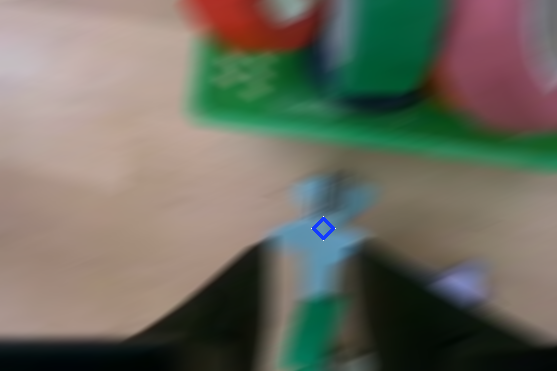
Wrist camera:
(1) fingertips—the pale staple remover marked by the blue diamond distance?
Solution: 4.2 centimeters
